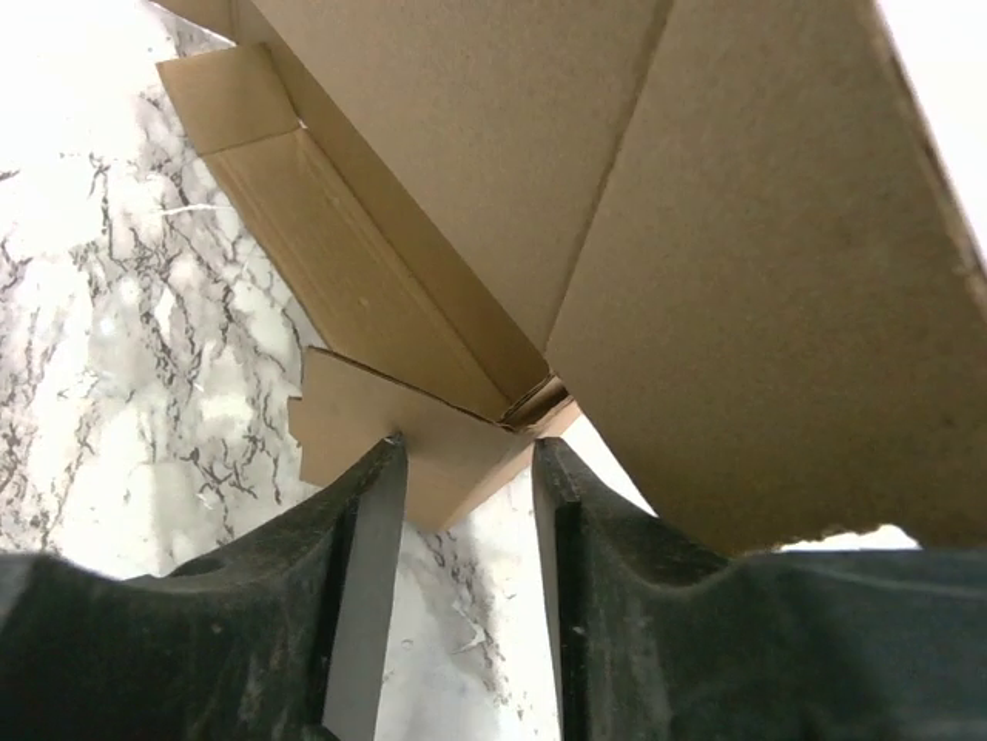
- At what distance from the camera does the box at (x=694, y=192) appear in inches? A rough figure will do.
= 3
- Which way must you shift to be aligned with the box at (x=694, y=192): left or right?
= right
